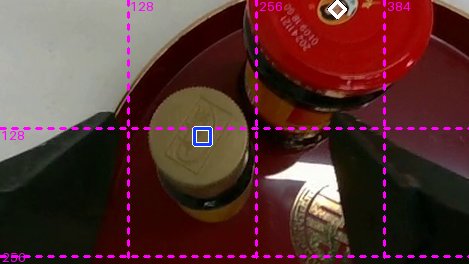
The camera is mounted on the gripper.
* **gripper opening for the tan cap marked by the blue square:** 27 mm
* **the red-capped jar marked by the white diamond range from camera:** 157 mm
